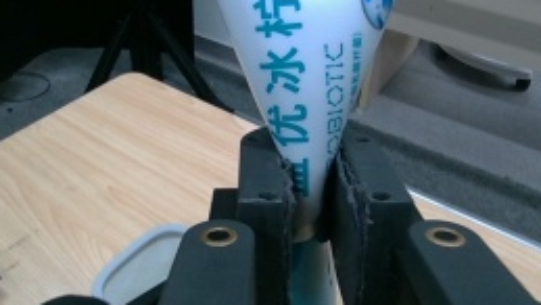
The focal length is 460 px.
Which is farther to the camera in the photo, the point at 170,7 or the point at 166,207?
the point at 170,7

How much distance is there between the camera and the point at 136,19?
1.498 meters

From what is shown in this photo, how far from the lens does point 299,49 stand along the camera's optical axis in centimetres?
7.7

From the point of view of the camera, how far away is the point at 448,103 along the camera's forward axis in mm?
1686

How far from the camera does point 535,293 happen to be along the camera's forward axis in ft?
1.335

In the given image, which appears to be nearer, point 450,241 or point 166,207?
point 450,241

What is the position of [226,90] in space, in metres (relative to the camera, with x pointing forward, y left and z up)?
(1.760, 0.170, 0.241)

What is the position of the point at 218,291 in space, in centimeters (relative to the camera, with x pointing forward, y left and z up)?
(5.9, 0.7, -1.8)

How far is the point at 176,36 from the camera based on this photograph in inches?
66.16

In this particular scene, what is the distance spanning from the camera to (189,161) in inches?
20.24

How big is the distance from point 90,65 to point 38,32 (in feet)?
0.853

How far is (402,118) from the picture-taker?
5.263 ft

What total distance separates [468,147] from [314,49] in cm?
156.1

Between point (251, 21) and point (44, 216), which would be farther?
point (44, 216)

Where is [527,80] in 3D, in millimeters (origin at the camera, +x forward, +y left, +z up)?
(1742, -989, 278)

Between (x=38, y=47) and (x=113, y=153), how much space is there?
128.5cm

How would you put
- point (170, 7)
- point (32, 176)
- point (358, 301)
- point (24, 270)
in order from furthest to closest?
point (170, 7) → point (32, 176) → point (24, 270) → point (358, 301)

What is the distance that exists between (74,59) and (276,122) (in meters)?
1.937

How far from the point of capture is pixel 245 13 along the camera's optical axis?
0.076m

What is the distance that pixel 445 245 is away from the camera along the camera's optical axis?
69 mm

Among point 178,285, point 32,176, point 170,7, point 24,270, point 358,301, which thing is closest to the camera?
point 178,285

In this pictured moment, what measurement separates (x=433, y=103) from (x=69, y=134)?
1.428 m

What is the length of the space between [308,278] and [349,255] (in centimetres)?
2.0
